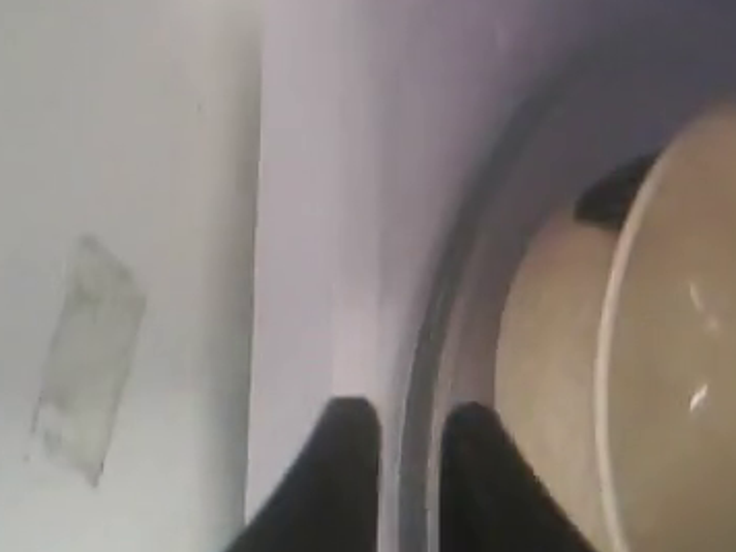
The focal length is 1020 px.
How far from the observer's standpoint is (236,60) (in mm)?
263

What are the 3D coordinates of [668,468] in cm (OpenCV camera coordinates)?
(8.1, 5.2, 27.3)

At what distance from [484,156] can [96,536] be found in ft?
0.44

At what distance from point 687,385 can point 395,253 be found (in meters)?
0.09

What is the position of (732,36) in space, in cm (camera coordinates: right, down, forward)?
(12.9, -8.5, 35.2)

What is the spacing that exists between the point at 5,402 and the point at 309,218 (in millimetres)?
77

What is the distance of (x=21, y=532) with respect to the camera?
0.741 feet

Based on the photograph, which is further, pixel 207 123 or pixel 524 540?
pixel 207 123

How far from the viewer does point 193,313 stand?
25.6 cm

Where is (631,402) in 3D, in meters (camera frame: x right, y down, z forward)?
(0.070, 0.034, 0.269)

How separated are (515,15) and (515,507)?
0.675 feet

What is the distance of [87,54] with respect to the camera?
0.23 meters

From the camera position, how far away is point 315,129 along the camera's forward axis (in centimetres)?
24.0

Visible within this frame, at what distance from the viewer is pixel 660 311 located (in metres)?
0.27

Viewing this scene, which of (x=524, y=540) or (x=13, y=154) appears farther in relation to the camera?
(x=13, y=154)

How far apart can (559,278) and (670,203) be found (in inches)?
1.77

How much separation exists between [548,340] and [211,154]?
0.10m

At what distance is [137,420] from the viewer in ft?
0.81

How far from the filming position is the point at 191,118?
0.25 meters

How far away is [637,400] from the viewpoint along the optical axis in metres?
0.27

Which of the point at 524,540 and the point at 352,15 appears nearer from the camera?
the point at 524,540
